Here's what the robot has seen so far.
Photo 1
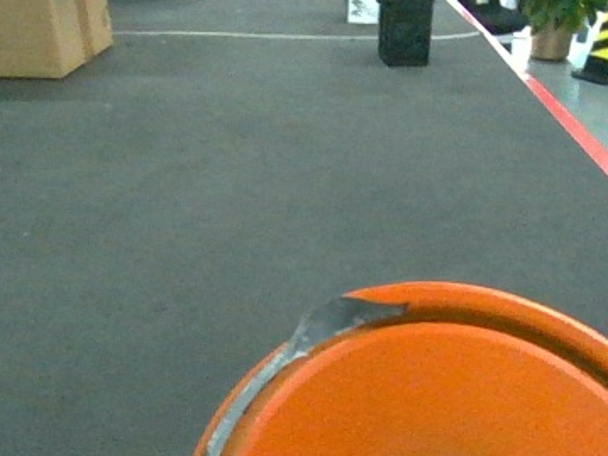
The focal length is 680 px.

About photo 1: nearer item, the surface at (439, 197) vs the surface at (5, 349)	the surface at (5, 349)
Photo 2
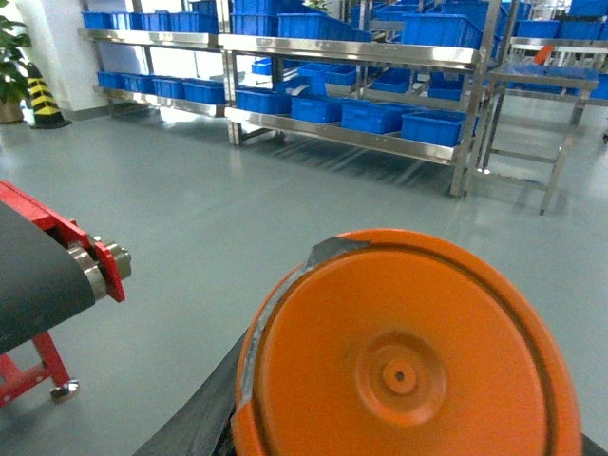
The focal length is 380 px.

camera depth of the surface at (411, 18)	210.6 cm
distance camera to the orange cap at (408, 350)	9.3 cm
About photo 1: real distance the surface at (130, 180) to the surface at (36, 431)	40.6 cm
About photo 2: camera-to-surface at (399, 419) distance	9.0 cm
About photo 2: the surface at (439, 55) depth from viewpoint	207.6 cm
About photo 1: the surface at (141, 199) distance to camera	73.3 cm
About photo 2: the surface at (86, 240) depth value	56.3 cm
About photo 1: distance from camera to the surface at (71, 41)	116.7 cm
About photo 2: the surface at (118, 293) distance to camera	55.9 cm
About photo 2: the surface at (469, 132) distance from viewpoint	230.0 cm
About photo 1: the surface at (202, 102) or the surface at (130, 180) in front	the surface at (130, 180)
